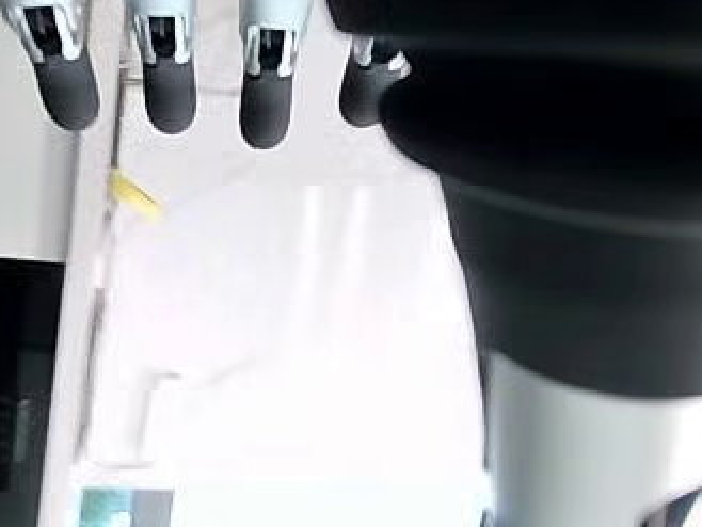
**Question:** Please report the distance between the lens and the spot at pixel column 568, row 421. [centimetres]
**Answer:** Maybe 7.5cm.

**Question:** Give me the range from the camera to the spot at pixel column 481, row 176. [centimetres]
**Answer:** I'd say 6.5cm.

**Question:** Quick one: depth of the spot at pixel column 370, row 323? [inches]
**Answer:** 60.3in from the camera.

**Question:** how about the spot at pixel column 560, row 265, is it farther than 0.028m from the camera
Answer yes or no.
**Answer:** Yes

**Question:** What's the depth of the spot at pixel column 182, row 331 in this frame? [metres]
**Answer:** Looks like 1.405m.

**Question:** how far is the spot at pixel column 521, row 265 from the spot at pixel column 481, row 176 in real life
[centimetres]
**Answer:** I'd say 1.1cm.

